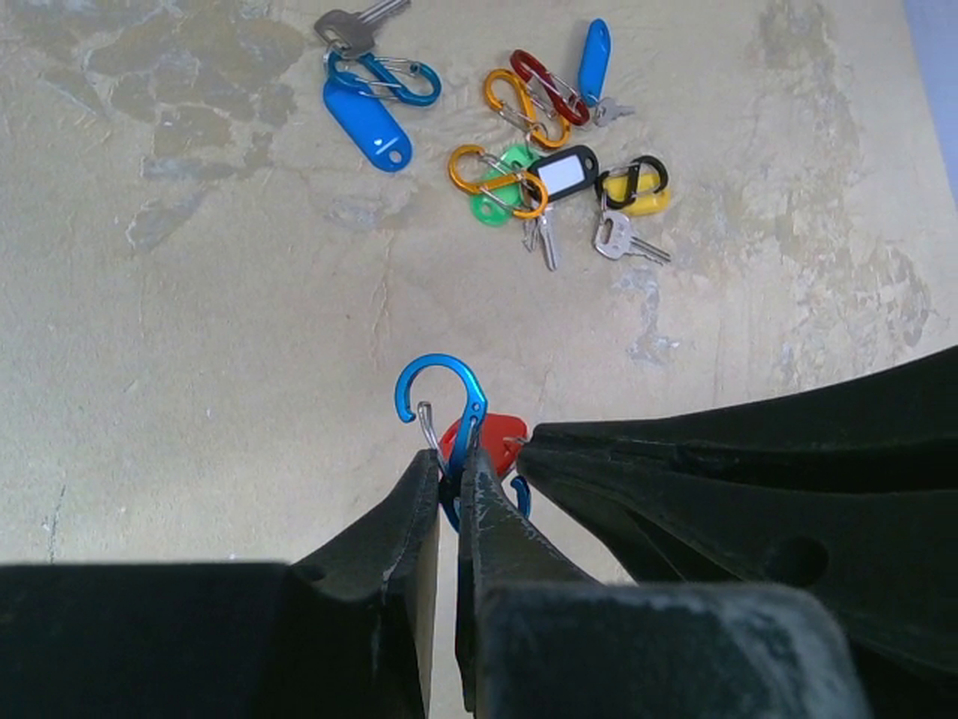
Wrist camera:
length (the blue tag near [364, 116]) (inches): 1.8
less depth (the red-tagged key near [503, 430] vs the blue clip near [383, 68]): red-tagged key
